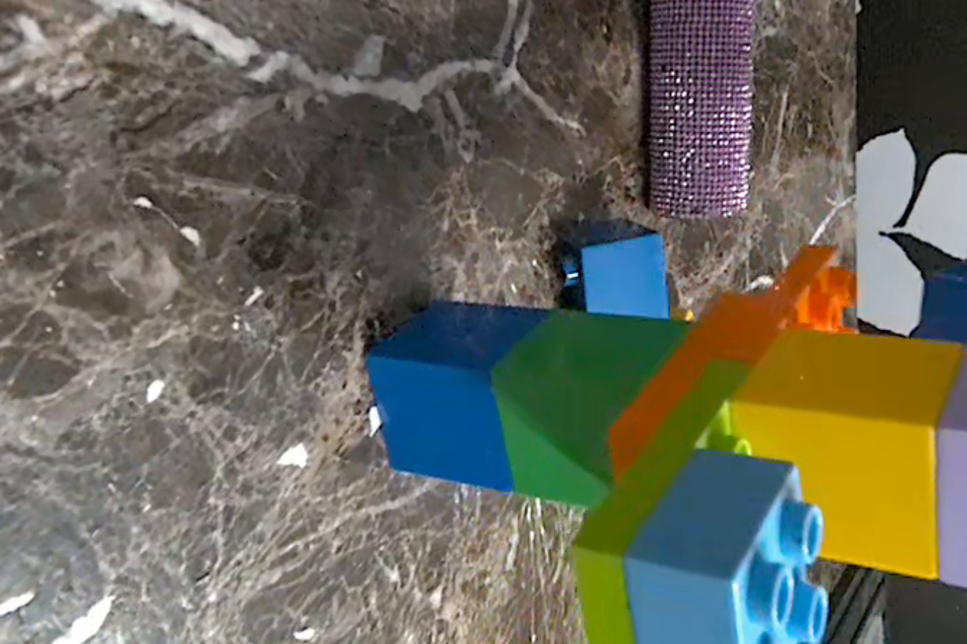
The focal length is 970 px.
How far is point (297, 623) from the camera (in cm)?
22.6
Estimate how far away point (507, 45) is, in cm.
28.6
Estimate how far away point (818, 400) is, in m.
0.19
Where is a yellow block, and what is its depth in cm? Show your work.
Pixel: (845, 396)
Endpoints: (826, 555), (851, 334)
Size in pixels = sqrt((851 - 826)**2 + (555 - 334)**2) = 222 px
Physical size ~ 4.2 cm
Depth = focal length * physical size / size in pixels = 970 * 4.2 / 222 = 18.4 cm
